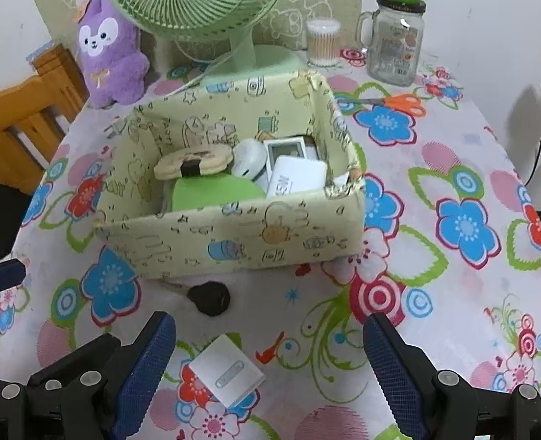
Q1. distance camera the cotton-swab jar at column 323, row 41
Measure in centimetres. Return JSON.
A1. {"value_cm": 41}

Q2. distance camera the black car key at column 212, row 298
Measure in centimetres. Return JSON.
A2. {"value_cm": 25}

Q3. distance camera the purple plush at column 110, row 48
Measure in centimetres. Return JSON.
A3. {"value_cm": 38}

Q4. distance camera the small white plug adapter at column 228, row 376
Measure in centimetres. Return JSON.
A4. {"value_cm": 20}

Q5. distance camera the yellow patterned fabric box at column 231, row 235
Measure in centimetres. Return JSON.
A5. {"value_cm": 21}

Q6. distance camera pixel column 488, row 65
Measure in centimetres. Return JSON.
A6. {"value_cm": 47}

